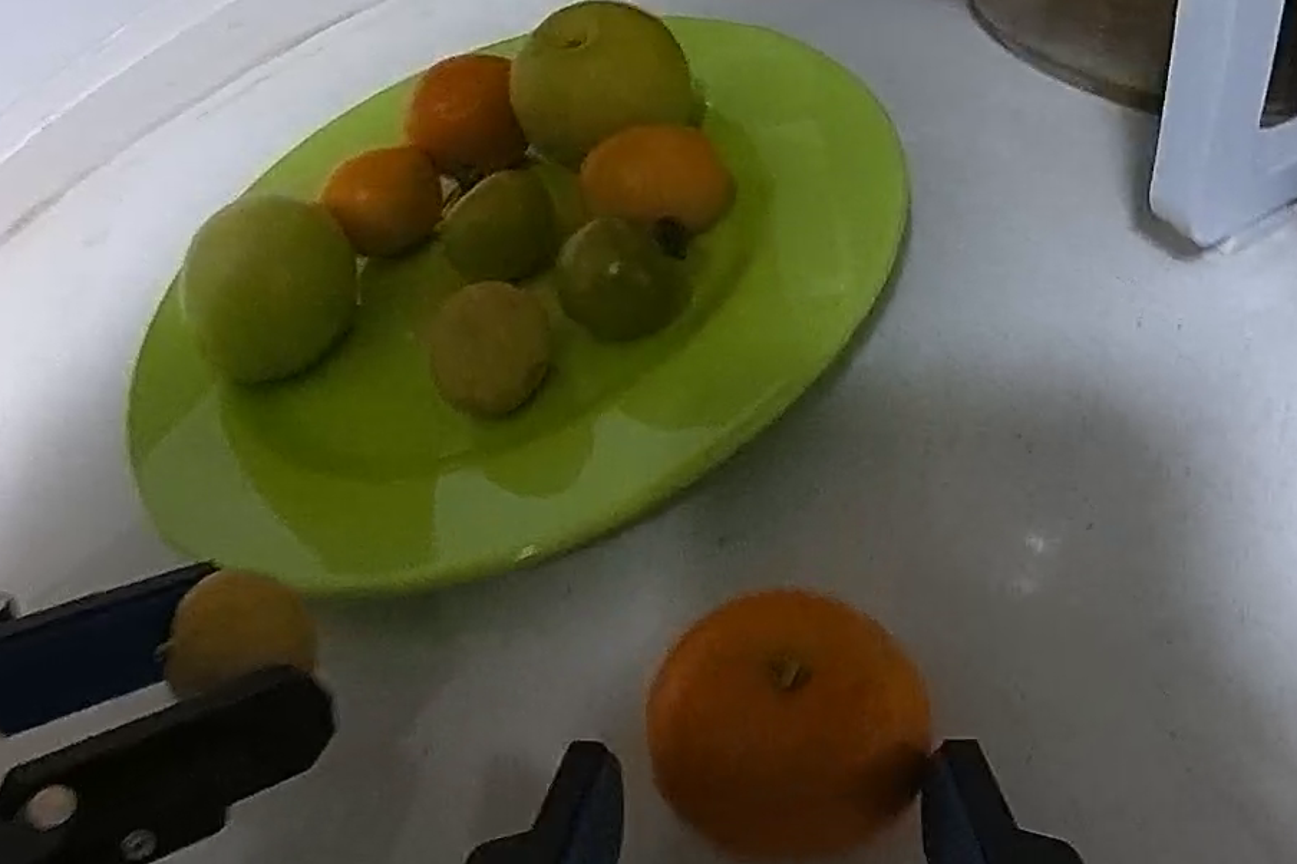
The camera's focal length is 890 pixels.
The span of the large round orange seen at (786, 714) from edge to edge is 40mm.
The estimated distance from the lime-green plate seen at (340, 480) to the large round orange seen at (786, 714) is 123mm.
